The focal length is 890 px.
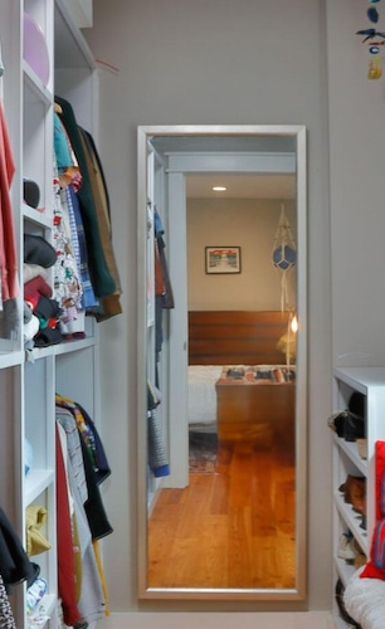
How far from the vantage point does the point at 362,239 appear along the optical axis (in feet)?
10.7

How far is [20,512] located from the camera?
2023 millimetres

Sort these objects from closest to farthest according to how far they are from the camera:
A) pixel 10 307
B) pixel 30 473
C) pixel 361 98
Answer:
1. pixel 10 307
2. pixel 30 473
3. pixel 361 98

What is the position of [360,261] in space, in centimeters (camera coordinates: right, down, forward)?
(62, -19, 326)

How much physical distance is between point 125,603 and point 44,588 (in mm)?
1009

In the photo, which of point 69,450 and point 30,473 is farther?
point 69,450

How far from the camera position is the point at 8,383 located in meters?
2.05

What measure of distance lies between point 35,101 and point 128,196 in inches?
36.3

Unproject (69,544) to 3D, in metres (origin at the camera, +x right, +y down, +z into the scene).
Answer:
(-0.37, 0.69, 2.62)

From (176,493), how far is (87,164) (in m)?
1.25

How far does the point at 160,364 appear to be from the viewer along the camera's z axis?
3.33 meters

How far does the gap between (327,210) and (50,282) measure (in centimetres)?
132

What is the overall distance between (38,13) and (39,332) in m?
0.88

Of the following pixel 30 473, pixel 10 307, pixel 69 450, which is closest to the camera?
pixel 10 307

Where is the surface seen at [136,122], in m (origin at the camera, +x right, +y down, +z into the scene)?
(-0.21, -0.71, 3.36)

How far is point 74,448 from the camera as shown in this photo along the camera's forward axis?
2794 mm

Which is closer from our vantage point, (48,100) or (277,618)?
(48,100)

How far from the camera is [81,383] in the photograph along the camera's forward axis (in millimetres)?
3291

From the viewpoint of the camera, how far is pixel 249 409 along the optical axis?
10.9ft

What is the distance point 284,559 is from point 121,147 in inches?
65.1

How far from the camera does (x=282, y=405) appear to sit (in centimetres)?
331

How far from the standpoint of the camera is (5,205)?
177 cm
